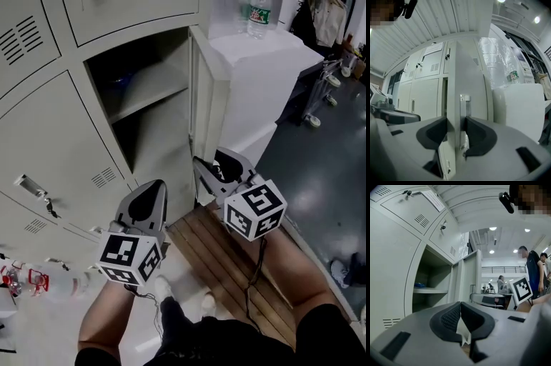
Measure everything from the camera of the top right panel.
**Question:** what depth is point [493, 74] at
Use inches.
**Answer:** 14.5

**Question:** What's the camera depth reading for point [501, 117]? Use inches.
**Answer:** 8.4

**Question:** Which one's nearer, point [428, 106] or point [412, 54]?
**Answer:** point [428, 106]

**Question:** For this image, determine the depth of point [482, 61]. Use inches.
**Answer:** 13.1

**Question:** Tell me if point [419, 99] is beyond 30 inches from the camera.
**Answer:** no

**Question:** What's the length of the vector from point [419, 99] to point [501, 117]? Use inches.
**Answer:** 20.8

